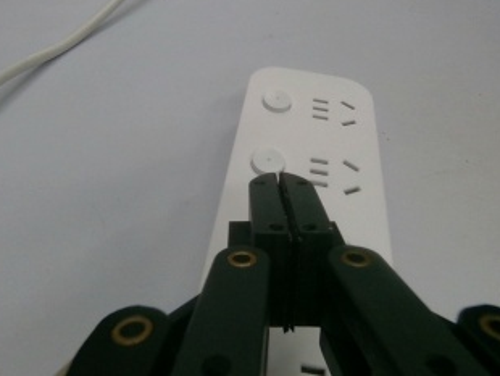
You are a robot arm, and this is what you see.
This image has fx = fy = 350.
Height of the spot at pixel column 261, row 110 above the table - 3.0cm
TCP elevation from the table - 5.1cm
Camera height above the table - 14.4cm
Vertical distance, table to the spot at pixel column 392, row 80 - 0.0cm
